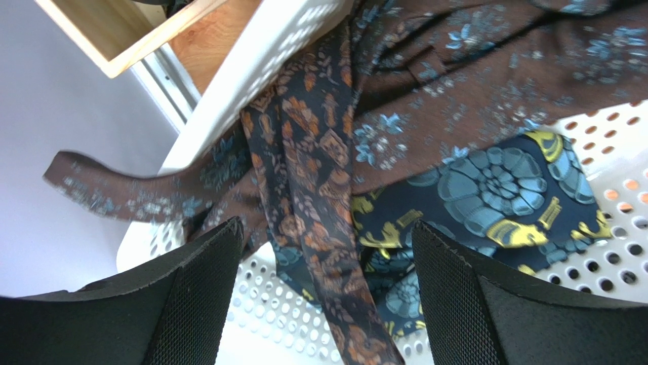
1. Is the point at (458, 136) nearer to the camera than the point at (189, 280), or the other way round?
The point at (189, 280)
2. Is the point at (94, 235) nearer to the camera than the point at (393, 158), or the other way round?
The point at (393, 158)
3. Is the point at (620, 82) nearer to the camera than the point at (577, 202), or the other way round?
The point at (620, 82)
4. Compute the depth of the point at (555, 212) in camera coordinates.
0.18 m
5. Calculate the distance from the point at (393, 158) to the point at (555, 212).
0.09 m
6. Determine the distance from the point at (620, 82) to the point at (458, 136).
0.07 m
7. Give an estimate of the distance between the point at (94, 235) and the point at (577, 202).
0.30 m
